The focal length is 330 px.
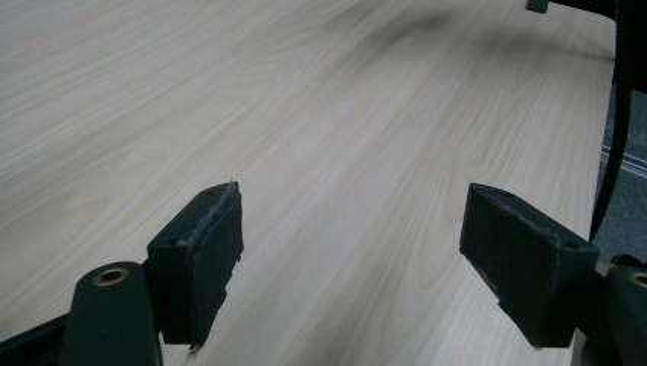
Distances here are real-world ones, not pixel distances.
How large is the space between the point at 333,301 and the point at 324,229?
39 millimetres

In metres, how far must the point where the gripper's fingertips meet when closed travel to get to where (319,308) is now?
0.067

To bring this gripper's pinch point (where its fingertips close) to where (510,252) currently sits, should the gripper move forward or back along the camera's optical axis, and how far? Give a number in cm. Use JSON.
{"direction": "back", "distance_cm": 3.4}

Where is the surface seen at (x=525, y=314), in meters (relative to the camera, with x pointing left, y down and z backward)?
(-0.046, 0.030, -0.074)

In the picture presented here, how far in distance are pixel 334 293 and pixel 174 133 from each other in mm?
151

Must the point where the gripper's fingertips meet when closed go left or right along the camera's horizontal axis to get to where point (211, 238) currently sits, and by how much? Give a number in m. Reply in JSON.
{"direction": "left", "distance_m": 0.036}

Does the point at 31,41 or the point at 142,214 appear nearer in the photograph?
the point at 142,214

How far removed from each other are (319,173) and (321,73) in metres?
0.105

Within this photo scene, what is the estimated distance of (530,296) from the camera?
0.073 m

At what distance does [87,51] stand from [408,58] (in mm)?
275

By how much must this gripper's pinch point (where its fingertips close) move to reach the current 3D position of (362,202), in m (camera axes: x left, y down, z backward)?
(-0.013, 0.004, -0.080)

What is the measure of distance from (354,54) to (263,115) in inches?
4.33

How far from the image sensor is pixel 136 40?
0.292 m

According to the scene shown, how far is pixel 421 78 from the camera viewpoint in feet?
0.893

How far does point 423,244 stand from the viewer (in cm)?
17.8

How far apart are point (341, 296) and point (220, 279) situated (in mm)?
89

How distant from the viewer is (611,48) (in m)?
0.316

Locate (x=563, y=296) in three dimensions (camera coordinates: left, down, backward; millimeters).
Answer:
(-49, 23, -67)

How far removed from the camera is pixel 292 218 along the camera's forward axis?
0.185 m

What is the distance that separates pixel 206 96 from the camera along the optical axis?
0.247 m

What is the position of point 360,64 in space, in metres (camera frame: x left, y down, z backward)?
(-0.032, -0.101, -0.281)

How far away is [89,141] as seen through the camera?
0.215 meters

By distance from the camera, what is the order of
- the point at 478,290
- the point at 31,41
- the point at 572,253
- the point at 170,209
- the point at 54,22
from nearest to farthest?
the point at 572,253 < the point at 478,290 < the point at 170,209 < the point at 31,41 < the point at 54,22

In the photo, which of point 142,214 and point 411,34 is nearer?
point 142,214

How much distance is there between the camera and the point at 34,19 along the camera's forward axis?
0.307 m

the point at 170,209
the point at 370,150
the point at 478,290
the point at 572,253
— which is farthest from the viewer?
the point at 370,150

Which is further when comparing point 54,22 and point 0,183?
point 54,22
